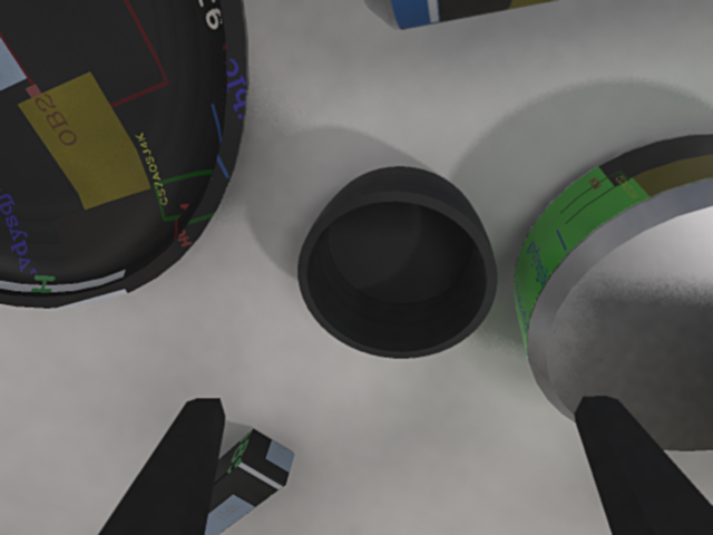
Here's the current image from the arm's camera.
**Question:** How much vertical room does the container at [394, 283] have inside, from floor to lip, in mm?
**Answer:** 22 mm

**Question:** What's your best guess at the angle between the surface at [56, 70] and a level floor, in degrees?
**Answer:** 0°

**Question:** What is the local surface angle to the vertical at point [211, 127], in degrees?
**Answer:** 54°

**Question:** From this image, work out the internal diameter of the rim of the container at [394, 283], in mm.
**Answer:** 49 mm

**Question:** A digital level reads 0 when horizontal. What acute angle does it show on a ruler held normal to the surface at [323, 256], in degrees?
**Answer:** 8°

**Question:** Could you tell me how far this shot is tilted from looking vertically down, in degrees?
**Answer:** 33°

